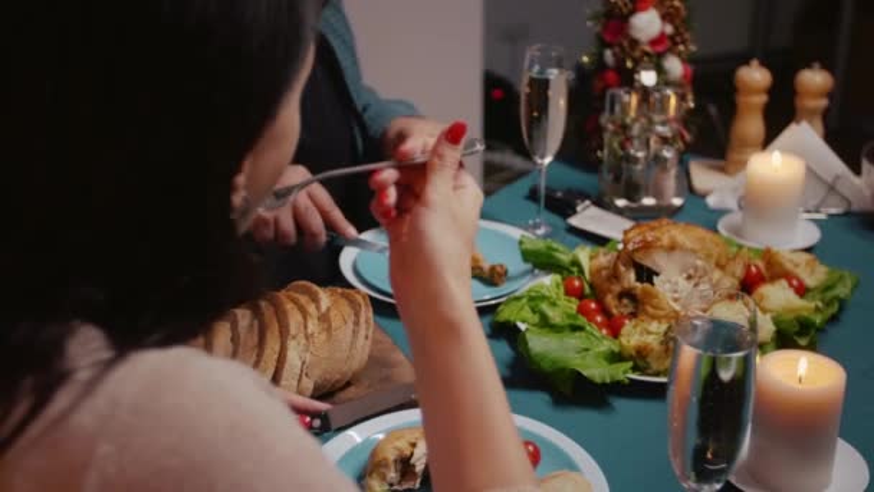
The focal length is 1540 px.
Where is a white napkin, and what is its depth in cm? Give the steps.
Pixel: (814, 177)
Endpoints: (710, 193), (860, 179)
Apparent size = √((860 − 710)² + (193 − 179)²) = 151 px
Real size ≈ 18.6 cm
Distance from the camera = focal length × real size ÷ apparent size = 1540 × 18.6 ÷ 151 = 189.7 cm
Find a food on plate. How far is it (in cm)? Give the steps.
Pixel: (659, 299)
Endpoints: (495, 317), (857, 276)
Apparent size = √((857 − 495)² + (317 − 276)²) = 364 px
Real size ≈ 37.4 cm
Distance from the camera = focal length × real size ÷ apparent size = 1540 × 37.4 ÷ 364 = 158.2 cm
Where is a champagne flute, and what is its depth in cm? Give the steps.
Pixel: (544, 114)
Endpoints: (539, 235), (545, 45)
Apparent size = √((545 − 539)² + (235 − 45)²) = 190 px
Real size ≈ 22.6 cm
Distance from the camera = focal length × real size ÷ apparent size = 1540 × 22.6 ÷ 190 = 183.2 cm
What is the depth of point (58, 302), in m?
1.05
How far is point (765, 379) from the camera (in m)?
1.32
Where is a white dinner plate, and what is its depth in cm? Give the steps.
Pixel: (490, 255)
Endpoints: (341, 271), (531, 268)
Apparent size = √((531 − 341)² + (271 − 268)²) = 190 px
Real size ≈ 21.0 cm
Distance from the camera = focal length × real size ÷ apparent size = 1540 × 21.0 ÷ 190 = 170.2 cm
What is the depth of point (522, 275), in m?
1.69
